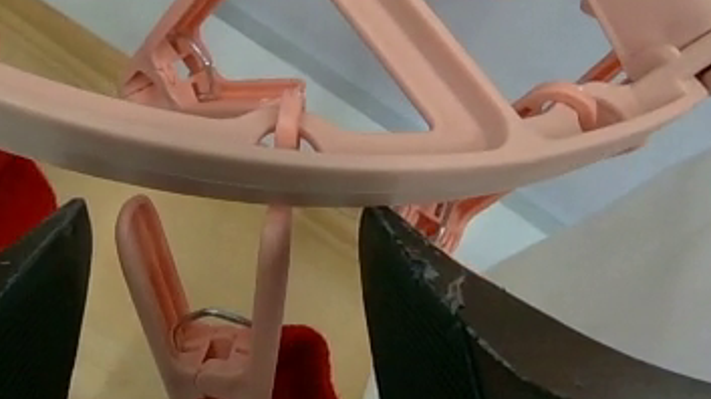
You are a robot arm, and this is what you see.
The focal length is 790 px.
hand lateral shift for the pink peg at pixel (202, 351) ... left 0.4 cm
